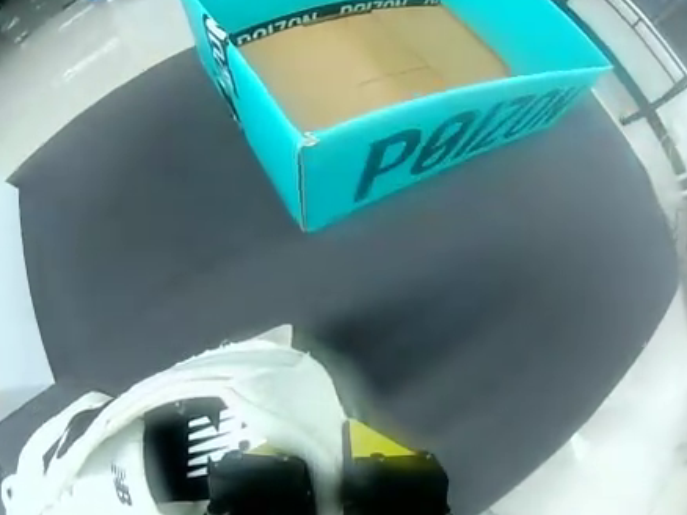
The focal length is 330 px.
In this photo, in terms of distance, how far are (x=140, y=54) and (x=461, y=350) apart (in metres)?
0.707

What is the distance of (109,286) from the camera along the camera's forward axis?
288 millimetres

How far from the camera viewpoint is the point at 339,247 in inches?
12.61

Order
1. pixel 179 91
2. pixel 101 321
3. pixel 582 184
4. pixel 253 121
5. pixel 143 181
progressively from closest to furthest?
pixel 253 121 → pixel 101 321 → pixel 143 181 → pixel 179 91 → pixel 582 184

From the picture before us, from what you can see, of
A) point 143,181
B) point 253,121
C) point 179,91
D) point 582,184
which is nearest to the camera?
point 253,121

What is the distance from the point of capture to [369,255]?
0.322 meters

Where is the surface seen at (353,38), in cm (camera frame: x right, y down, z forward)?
(1.6, -30.5, 38.6)

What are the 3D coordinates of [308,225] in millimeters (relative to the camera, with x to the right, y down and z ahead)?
(-32, -30, 302)

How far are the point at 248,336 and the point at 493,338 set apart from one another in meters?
0.249

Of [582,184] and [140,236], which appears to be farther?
[582,184]

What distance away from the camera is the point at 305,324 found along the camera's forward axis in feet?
0.987

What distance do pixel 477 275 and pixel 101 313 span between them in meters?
0.404

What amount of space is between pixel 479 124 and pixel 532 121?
13.1 centimetres

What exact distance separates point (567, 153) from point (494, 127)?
0.207 m

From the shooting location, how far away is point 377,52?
0.384 meters

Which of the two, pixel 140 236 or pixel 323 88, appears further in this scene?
pixel 323 88

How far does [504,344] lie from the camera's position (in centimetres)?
31.8

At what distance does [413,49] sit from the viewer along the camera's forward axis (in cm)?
39.4

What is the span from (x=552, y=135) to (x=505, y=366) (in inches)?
13.26

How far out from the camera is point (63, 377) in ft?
0.844

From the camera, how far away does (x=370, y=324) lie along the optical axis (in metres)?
0.307

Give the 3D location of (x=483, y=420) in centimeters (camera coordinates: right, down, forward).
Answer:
(15.1, 16.7, 29.7)
